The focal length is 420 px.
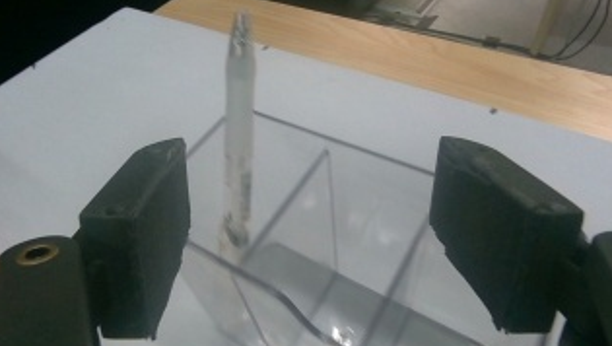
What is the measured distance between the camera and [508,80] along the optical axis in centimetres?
35.6

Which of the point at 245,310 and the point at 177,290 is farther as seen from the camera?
the point at 177,290

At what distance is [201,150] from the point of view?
0.180m

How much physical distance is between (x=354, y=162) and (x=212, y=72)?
0.808 ft

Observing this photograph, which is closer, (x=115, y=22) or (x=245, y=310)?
(x=245, y=310)

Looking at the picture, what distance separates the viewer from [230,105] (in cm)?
16.0

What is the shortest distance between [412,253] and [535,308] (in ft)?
0.215

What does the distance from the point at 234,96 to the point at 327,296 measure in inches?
4.70

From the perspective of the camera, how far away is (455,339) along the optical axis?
20.3 centimetres

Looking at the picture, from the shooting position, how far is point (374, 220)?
0.173 meters

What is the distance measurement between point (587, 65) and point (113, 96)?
1500mm

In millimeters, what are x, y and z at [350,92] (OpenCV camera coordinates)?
(34, -63, 330)

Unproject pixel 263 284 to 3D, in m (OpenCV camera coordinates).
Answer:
(-0.013, 0.033, 0.123)

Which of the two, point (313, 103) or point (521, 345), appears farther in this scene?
point (313, 103)

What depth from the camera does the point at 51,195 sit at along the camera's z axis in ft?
0.940

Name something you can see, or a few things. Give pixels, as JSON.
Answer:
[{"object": "clear pen", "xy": [239, 133]}, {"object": "clear organizer", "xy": [337, 325]}]

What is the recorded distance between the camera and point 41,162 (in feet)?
1.016

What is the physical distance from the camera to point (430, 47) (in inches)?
15.60
